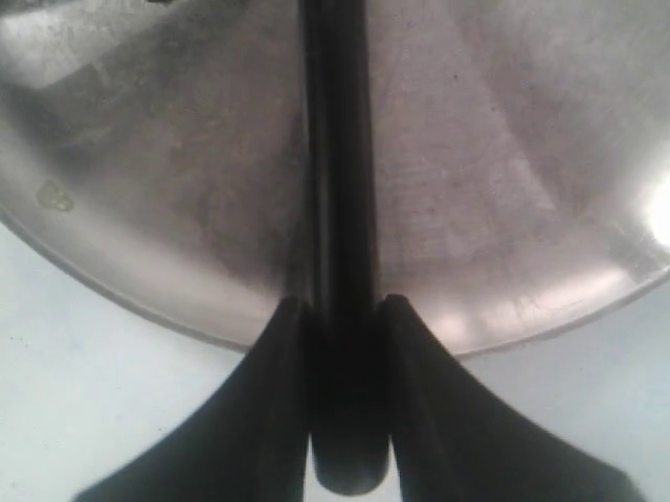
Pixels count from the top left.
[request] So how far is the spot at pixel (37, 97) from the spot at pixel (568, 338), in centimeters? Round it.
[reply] They're about 17 cm apart.
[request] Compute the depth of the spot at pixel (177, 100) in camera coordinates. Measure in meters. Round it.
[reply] 0.14 m or so.
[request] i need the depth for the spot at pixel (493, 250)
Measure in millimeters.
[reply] 150 mm or so.
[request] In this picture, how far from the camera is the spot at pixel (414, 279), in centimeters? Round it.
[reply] Roughly 15 cm.
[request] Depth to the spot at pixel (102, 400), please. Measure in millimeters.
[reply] 165 mm or so.
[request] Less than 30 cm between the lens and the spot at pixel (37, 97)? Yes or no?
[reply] Yes
